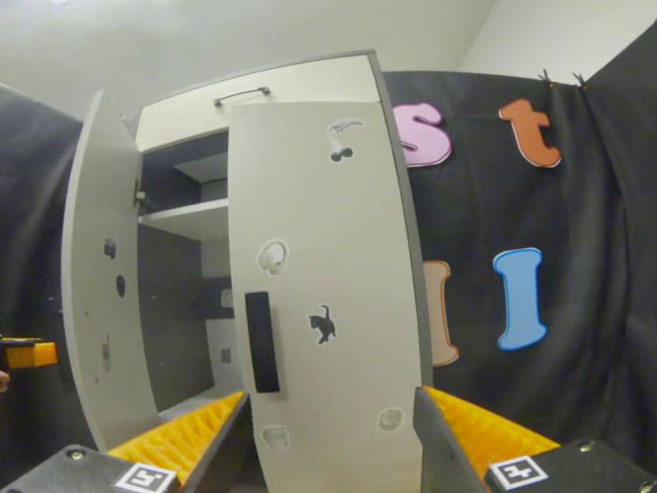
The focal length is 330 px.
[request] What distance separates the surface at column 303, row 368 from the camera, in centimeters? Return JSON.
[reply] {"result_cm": 40.4}
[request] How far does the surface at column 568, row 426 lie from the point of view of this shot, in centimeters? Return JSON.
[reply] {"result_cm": 67.5}
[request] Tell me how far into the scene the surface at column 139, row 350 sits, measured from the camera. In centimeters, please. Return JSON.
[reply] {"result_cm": 47.1}
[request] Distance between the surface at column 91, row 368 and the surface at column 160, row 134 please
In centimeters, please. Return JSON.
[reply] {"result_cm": 50.6}
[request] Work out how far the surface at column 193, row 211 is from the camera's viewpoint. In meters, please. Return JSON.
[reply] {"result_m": 0.551}
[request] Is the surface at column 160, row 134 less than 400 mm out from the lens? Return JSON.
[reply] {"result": false}
